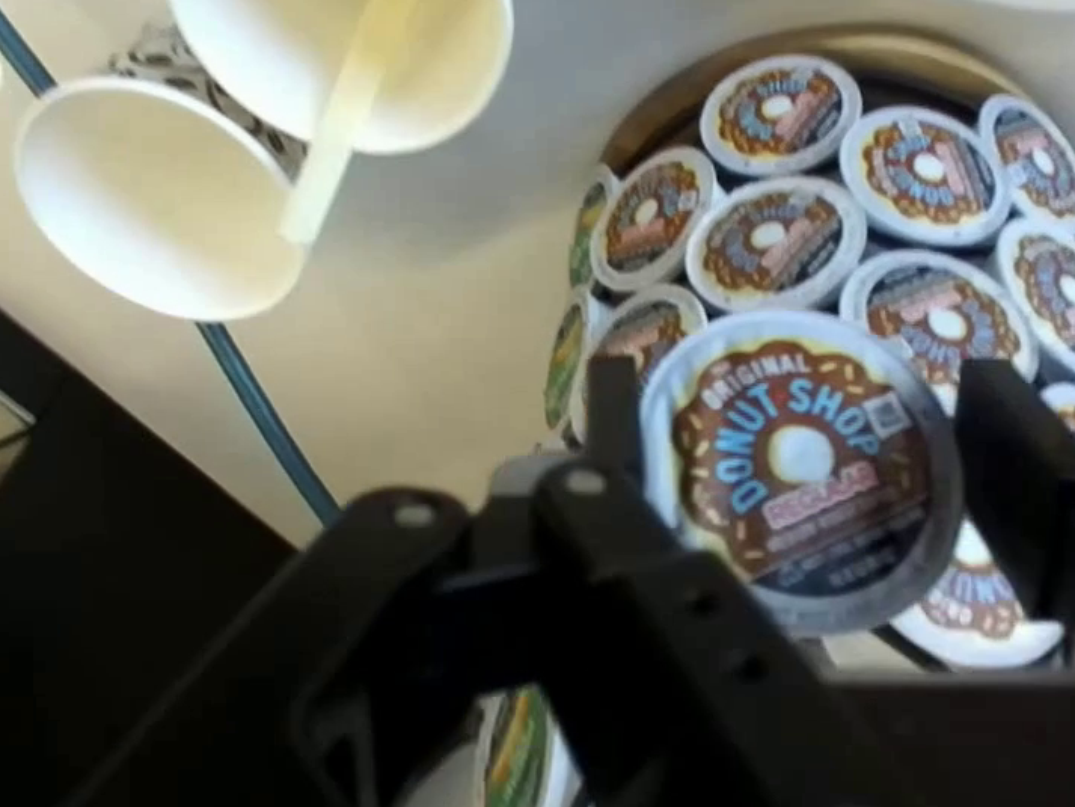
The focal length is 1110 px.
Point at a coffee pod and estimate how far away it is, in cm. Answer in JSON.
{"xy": [786, 104], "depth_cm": 34.2}
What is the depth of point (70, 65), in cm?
43.5
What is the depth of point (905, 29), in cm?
37.8
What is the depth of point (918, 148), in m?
0.317
